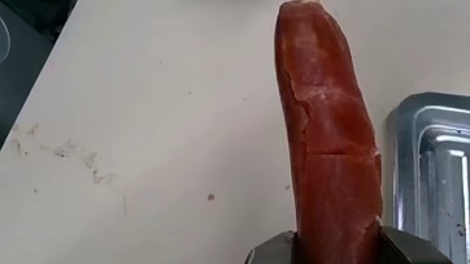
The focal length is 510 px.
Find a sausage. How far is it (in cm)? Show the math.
Location: (334, 151)
Endpoints: (297, 234), (378, 228)
Apparent span = sqrt((378 - 297)**2 + (234 - 228)**2) = 81 px
Actual span ~ 1.4 cm
Distance from the camera = focal length * actual span / apparent span = 510 * 1.4 / 81 = 8.8 cm
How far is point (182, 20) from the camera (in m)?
0.217
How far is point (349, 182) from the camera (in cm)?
8.9
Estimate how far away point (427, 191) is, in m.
0.190
